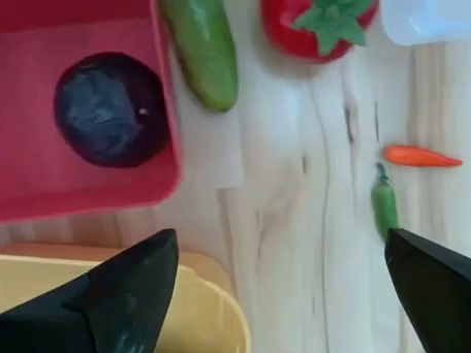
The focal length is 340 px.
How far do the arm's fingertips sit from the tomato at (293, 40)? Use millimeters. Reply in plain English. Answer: Straight-line range from the fingertips to the tomato at (293, 40): 128 mm.
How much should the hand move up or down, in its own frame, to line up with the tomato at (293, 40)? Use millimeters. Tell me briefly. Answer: Go 67 mm up.
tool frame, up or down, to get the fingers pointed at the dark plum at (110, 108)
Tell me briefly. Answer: Move up.
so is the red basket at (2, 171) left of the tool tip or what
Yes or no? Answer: yes
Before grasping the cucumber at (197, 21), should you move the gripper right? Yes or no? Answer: no
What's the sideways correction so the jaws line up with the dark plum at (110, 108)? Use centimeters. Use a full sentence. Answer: Centering the tool tip on the dark plum at (110, 108) calls for a sideways translation of 8.7 cm to the left.
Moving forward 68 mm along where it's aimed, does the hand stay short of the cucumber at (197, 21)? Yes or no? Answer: yes
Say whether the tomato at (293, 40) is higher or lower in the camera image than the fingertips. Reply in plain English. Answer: The tomato at (293, 40) is higher in the camera image.
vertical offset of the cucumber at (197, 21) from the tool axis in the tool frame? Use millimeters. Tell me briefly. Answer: It's 78 mm up in the gripper's frame.
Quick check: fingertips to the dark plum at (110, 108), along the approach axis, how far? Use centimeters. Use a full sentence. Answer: Counting only the direction the gripper points, the dark plum at (110, 108) is ahead of the jaw tips by 8.8 cm.
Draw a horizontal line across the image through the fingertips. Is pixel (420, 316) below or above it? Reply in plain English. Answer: In the image, pixel (420, 316) is below the fingertips.
